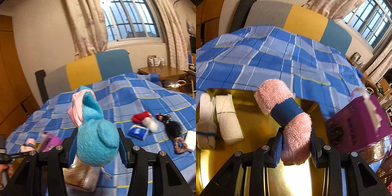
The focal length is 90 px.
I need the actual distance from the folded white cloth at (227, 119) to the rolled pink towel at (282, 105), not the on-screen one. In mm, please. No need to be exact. 120
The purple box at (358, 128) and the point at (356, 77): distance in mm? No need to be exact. 607
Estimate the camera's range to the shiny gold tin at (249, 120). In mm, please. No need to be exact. 187
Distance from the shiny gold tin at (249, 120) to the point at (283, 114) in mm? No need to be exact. 118
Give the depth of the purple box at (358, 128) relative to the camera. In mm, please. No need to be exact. 132
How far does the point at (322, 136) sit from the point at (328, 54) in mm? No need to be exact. 700
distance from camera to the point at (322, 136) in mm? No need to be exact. 178
